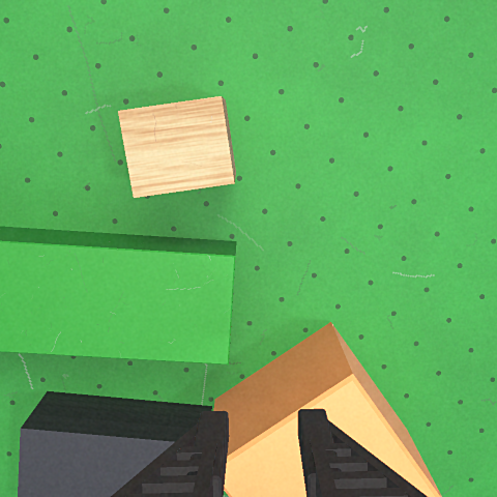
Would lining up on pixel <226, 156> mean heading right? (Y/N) N.
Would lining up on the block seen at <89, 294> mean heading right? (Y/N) N.
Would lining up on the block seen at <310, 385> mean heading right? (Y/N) Y.
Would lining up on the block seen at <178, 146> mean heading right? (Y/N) N.
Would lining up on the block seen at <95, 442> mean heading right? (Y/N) N.
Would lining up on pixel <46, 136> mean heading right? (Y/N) N.
